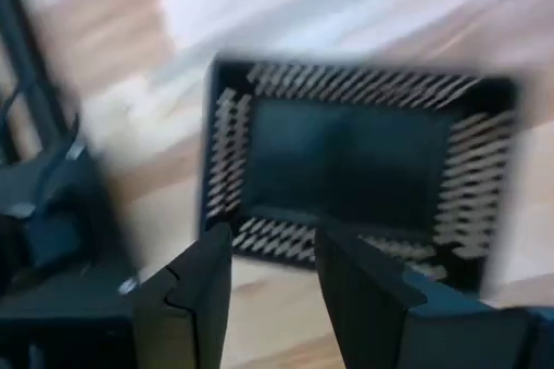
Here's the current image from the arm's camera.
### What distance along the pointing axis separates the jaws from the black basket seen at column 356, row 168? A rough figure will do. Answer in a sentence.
Measured along the approach axis, the fingertips are short of the black basket seen at column 356, row 168 by 12 centimetres.

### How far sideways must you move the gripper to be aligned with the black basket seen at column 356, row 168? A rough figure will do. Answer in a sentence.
The side offset from the fingertips to the black basket seen at column 356, row 168 works out to 7 centimetres right.

